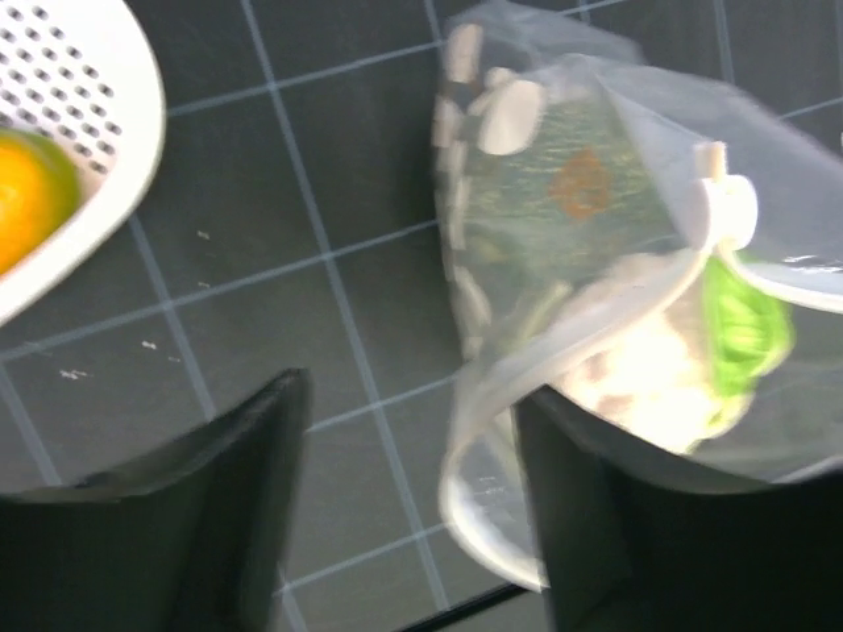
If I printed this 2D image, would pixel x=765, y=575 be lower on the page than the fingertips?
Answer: yes
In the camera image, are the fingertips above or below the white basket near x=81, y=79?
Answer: below
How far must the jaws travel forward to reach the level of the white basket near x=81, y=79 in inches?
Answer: about 8.1 inches
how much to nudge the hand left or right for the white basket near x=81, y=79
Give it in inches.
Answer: left: 7.4 inches
